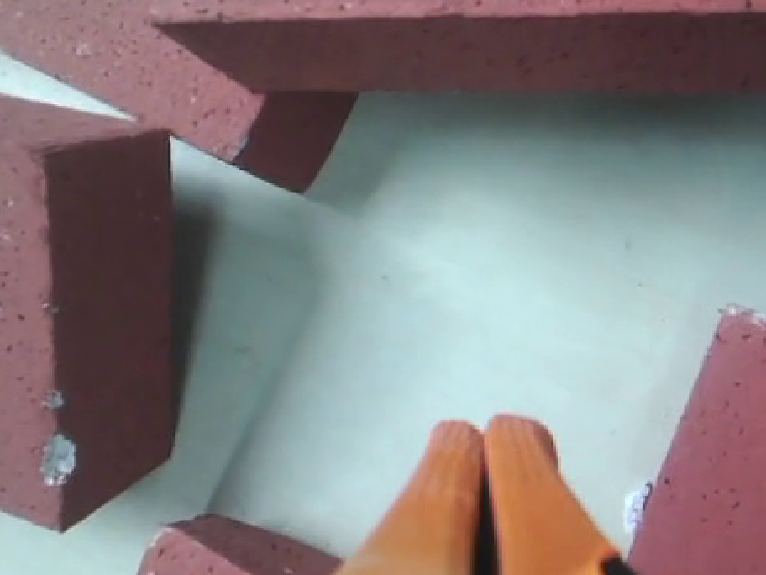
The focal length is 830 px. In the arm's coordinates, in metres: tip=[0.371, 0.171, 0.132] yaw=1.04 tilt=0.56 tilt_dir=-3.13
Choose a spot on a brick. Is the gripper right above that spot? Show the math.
Brick: pixel (62, 190)
Where the gripper would land: (625, 414)
Error right in the picture ≈ -0.142 m
Error up in the picture ≈ 0.060 m
Picture right, in the arm's axes = (cos(yaw), sin(yaw)) = (cos(1.04), sin(1.04)) = (0.506, 0.862)
Picture up, in the arm's axes = (-sin(yaw), cos(yaw)) = (-0.862, 0.506)
Move = error right · picture right + error up · picture up = -0.142 · (0.506, 0.862) + 0.060 · (-0.862, 0.506) = (-0.124, -0.092) m
Goal = tip + move = (0.371, 0.171) + (-0.124, -0.092) = (0.247, 0.079) m
Distance to move = √((-0.124)² + (-0.092)²) = 0.154 m
Lined up (within 0.02 m)? 0.154 ≥ 0.02, so no
